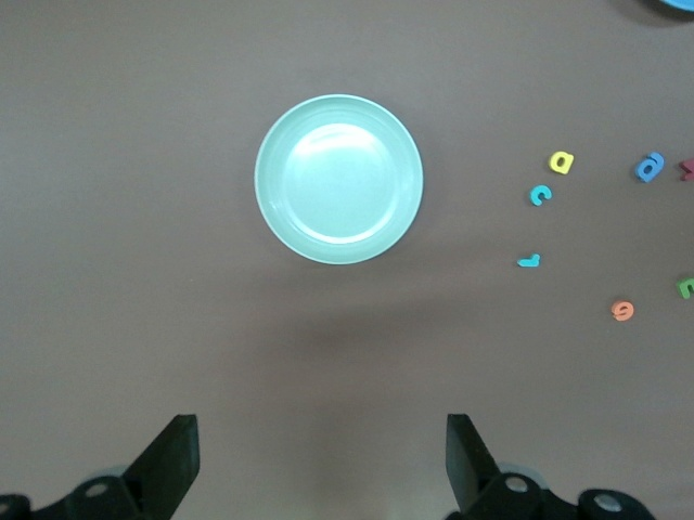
Moving straight along its axis, the tool tip reaches the level of the green plate at [338, 165] after 36.0 centimetres.
